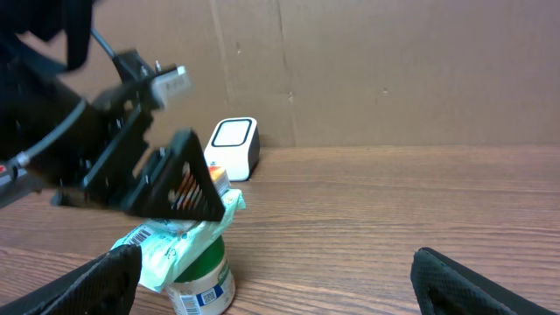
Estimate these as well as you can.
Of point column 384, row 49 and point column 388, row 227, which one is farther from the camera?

point column 384, row 49

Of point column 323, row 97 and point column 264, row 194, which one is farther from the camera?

point column 323, row 97

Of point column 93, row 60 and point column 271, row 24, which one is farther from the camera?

point column 93, row 60

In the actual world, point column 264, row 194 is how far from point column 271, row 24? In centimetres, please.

33.3

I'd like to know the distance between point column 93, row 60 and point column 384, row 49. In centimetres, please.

70.2

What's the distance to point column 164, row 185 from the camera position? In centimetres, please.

17.4

